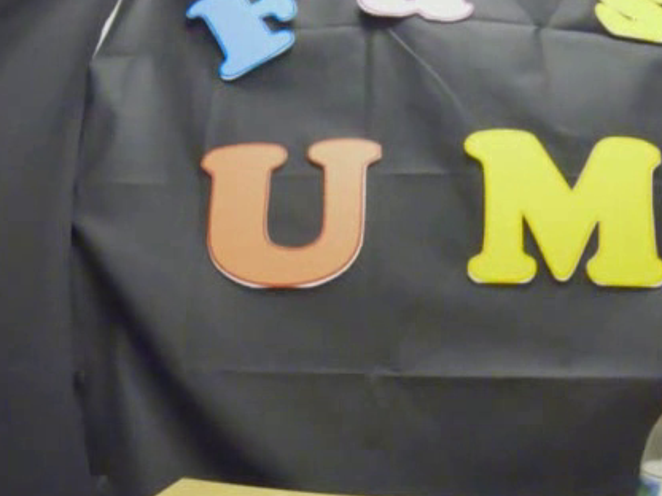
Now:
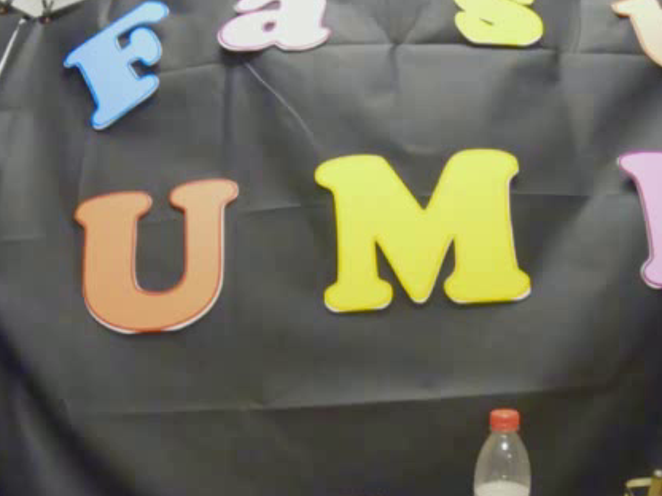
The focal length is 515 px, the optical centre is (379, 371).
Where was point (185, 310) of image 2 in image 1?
[320, 268]
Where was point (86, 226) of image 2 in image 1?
[214, 175]
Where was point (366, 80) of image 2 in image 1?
[512, 58]
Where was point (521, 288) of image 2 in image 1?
[658, 276]
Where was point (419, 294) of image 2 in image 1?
[562, 273]
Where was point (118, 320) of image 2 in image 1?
[246, 273]
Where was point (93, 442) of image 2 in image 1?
[206, 401]
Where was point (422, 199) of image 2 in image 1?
[570, 179]
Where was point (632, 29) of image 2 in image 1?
out of view
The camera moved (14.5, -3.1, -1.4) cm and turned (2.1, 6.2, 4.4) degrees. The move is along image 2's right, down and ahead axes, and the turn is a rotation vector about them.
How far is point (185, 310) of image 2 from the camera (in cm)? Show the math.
Same point in image 1: (320, 268)
Lens distortion: too large to triangulate
Depth ≈ 86.9 cm
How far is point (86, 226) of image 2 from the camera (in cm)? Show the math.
Same point in image 1: (214, 175)
Lens distortion: too large to triangulate
Depth ≈ 84.6 cm
